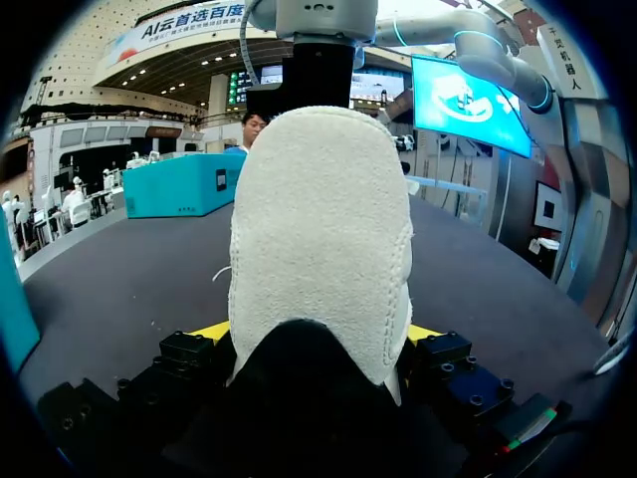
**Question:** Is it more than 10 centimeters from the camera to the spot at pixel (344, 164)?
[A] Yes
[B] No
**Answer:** B

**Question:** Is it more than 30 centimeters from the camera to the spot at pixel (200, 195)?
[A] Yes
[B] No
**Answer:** A

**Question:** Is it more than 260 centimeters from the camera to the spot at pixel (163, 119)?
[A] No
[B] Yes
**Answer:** B

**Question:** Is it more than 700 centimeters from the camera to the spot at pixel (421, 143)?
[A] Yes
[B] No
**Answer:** B

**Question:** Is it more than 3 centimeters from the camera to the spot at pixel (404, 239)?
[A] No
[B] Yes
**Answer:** B

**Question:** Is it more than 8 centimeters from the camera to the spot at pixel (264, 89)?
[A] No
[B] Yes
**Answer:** B

